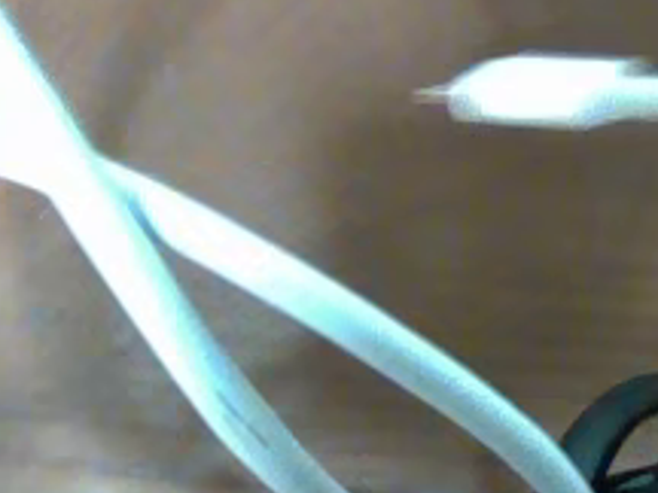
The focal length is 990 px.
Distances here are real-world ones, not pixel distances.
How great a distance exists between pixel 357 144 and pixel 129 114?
0.094 feet

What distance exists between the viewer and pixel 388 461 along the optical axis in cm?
13.3

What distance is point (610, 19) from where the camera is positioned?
0.13 metres

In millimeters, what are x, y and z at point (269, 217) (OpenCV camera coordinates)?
(-7, -4, 135)

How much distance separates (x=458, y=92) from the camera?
132 mm

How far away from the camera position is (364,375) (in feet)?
0.44

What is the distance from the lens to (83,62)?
0.451 ft

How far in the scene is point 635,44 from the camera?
12.9 centimetres

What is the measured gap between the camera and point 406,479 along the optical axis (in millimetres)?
132

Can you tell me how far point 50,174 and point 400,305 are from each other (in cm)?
4.5

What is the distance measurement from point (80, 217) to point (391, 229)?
0.04 meters

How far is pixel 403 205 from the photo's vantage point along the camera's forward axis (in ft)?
0.43

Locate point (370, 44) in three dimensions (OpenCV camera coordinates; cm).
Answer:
(0.6, -2.6, 13.3)

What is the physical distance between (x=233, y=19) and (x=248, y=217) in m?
0.03

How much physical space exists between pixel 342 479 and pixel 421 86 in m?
0.05

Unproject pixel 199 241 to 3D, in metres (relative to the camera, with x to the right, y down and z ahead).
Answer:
(-0.015, 0.000, 0.130)

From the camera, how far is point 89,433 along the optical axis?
0.451 feet

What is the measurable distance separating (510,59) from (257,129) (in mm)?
34
